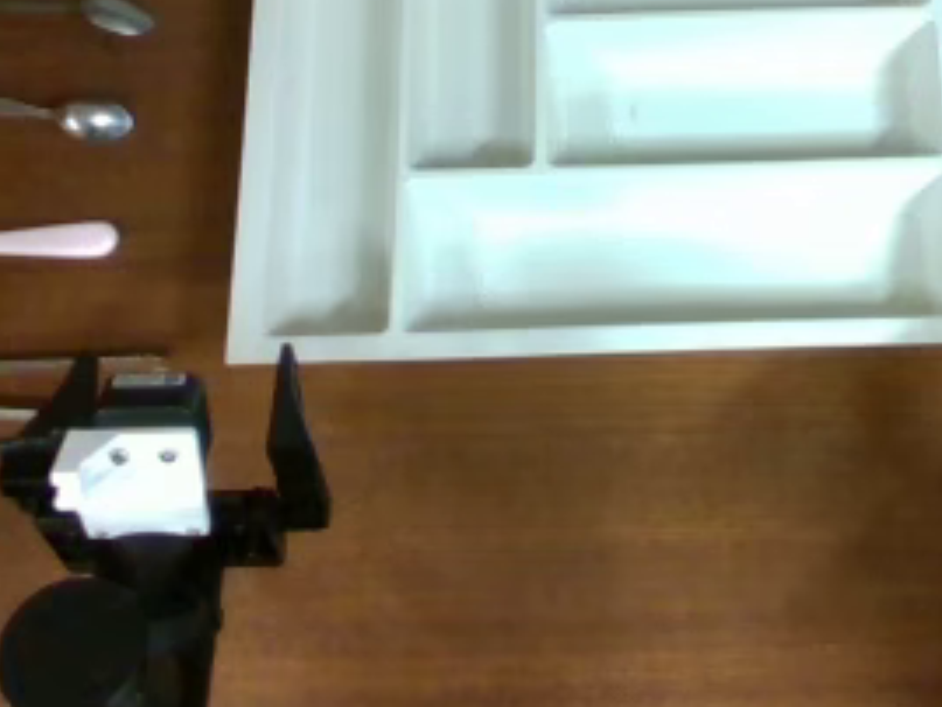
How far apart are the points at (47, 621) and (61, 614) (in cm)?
0.6
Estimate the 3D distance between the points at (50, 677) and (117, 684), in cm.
2.6
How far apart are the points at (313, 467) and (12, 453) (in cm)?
13.5
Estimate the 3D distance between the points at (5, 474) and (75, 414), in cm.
6.6
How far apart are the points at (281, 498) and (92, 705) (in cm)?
16.6
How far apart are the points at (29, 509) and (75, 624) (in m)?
0.149
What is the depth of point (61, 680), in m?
0.601
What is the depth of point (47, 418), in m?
0.746
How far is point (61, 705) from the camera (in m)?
0.596
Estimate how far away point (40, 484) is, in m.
0.716
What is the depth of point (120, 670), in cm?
60.3
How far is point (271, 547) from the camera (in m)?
0.746
